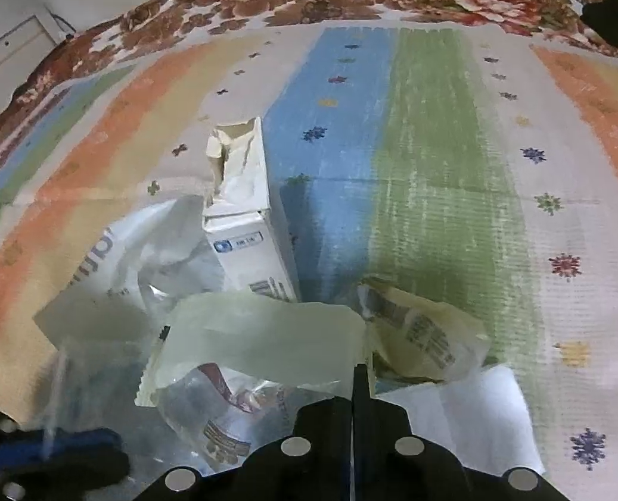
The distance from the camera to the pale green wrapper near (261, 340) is 0.110 m.
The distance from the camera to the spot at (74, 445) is 0.102 m.
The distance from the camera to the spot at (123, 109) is 0.476 m.
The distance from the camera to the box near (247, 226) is 0.126 m.
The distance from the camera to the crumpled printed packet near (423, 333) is 0.159 m.
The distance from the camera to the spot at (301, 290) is 0.218 m.
